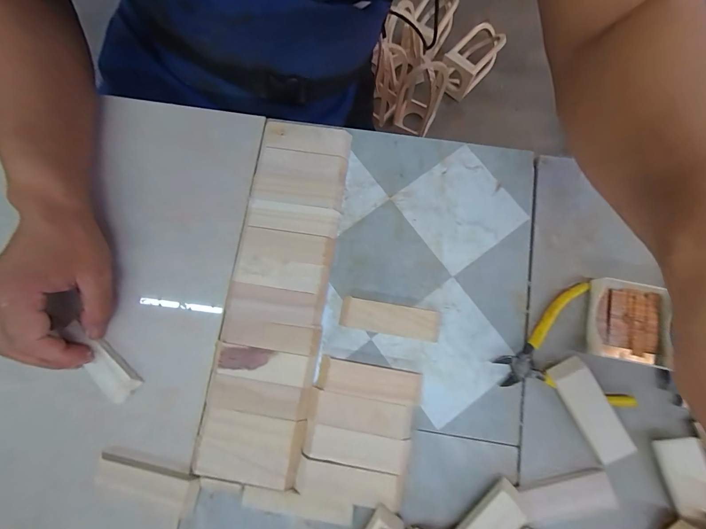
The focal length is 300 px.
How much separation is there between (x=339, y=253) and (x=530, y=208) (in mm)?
208

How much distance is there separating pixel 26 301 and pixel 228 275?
153mm

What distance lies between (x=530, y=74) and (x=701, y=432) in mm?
1334

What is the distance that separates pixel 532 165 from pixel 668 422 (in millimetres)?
274

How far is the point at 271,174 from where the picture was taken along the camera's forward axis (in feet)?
1.05

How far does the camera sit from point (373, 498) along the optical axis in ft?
0.87

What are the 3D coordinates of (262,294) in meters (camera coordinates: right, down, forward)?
(-0.091, 0.030, 0.296)

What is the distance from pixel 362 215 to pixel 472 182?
0.12m

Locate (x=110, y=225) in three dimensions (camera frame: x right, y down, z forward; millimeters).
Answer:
(-245, -40, 300)

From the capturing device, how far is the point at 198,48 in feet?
1.10

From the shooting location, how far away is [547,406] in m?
0.28

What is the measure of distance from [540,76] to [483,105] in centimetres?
27.4

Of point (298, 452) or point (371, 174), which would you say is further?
point (371, 174)

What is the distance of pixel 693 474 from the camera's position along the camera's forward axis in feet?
0.82

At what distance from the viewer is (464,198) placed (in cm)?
31.8

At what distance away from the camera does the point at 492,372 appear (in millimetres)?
289

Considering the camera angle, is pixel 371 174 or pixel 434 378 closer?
pixel 434 378

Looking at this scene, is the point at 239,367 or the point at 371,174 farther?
the point at 371,174

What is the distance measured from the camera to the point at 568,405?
0.884 ft

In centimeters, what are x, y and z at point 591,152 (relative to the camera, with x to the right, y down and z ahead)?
(19.0, -8.9, 23.6)

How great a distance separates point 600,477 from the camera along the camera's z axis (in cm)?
26.4
